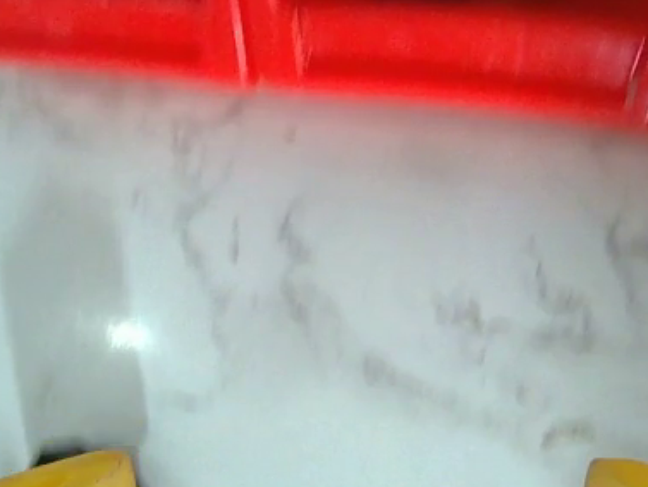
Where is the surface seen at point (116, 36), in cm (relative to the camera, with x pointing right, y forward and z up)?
(-6.4, 20.9, 6.3)

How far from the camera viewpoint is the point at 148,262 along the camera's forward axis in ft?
0.764

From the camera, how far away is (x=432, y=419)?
7.95 inches

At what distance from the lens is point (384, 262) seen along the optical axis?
0.700ft

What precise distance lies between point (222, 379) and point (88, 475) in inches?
5.39

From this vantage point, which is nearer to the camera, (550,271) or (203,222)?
(550,271)

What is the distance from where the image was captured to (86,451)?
8.92 inches

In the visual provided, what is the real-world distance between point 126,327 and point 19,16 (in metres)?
0.105

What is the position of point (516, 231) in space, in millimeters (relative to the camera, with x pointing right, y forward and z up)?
(59, 205, 4)

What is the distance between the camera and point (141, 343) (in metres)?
0.228

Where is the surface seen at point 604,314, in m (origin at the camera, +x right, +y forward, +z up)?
(0.082, 0.195, -0.021)

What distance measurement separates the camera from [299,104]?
229 mm

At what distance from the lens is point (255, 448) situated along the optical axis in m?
0.213

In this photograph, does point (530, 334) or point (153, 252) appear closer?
point (530, 334)

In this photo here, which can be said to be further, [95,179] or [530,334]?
[95,179]

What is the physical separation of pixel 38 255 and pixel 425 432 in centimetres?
14.7

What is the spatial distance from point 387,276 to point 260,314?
4.3cm

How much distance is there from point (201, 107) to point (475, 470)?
14.9cm

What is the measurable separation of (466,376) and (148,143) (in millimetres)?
134

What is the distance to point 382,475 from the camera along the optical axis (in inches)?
7.98

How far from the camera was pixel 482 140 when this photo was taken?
213 mm
